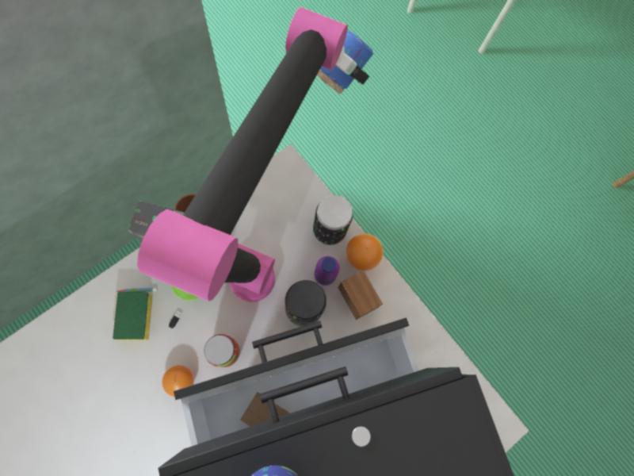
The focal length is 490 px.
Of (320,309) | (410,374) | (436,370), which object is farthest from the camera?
(320,309)

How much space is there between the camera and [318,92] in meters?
2.134

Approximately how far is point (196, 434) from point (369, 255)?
53.3 cm

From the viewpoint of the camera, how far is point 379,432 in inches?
19.36

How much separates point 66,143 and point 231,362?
2.291 feet

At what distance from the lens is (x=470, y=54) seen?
223.2 cm

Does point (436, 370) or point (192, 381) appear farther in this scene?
point (192, 381)

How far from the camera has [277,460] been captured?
18.88 inches

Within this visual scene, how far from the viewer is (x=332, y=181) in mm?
2028

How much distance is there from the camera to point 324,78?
1.113 meters

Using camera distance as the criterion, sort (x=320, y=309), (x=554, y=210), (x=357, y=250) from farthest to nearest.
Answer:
1. (x=554, y=210)
2. (x=357, y=250)
3. (x=320, y=309)

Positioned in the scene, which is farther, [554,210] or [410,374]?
[554,210]

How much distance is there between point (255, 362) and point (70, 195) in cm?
77.6

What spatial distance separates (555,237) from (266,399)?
5.923 feet

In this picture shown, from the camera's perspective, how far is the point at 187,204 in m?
1.076

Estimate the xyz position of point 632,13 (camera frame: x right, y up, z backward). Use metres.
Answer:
(1.518, 1.080, -2.347)

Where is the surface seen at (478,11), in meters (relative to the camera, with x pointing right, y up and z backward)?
(0.759, 1.064, -2.298)

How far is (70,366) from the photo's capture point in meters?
1.022

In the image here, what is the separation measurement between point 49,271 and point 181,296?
91.6cm

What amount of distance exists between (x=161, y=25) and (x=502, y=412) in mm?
1132

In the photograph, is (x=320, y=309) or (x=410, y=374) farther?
(x=320, y=309)

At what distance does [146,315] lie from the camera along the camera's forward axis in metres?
1.022

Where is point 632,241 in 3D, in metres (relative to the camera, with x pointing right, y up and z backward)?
(1.315, -0.015, -2.034)
